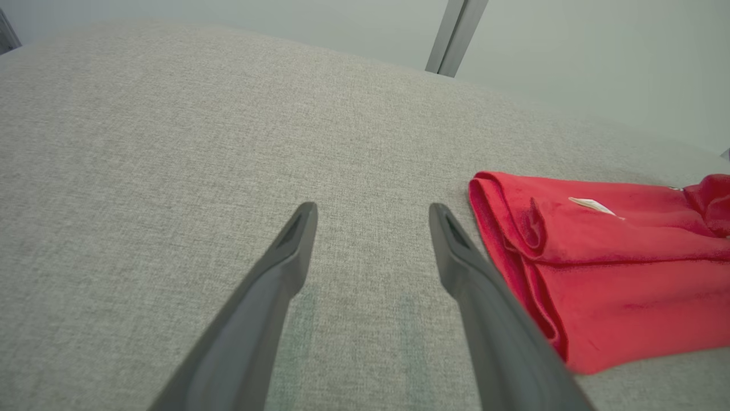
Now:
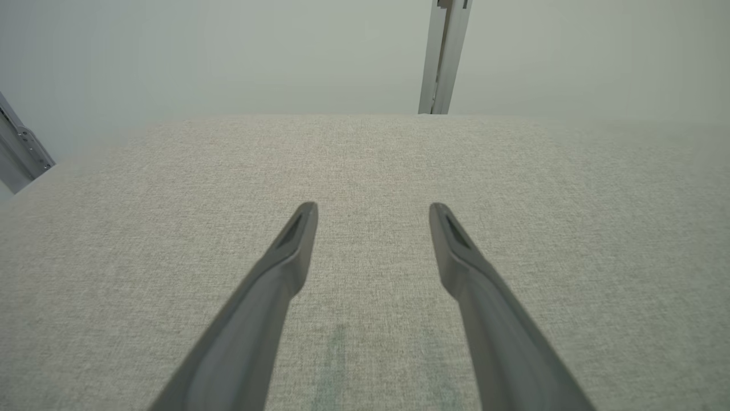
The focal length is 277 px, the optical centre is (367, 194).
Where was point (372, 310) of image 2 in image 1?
[365, 222]
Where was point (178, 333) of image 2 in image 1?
[169, 209]
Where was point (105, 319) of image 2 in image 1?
[90, 185]
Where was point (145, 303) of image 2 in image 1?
[135, 177]
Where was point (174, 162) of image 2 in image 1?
[172, 57]
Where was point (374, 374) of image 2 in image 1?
[361, 273]
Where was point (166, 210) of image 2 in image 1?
[162, 98]
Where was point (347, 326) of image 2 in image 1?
[339, 230]
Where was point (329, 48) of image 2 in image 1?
out of view
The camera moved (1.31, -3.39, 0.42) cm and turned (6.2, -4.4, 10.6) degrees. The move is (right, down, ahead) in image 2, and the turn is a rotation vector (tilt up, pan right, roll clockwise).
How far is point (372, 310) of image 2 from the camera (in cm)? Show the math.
In image 1: (365, 222)
Lens distortion: small
Without the rotation = (365, 222) rotated by (-6.2, 4.4, -10.6) degrees = (394, 251)
Disparity in y = 251 − 310 = -59 px
Pixels from centre = 251 − 194 = 57 px
Depth = (focal length × move down − pixels from centre × move ahead) / disparity = (277 × (-3.39) − 57 × 0.42) / (-59) = (-939.03 − 23.94) / (-59) = -962.97 / (-59) = 16.3 cm
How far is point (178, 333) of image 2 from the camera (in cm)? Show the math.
In image 1: (169, 209)
Lens distortion: too large to triangulate
Depth ≈ 14.5 cm
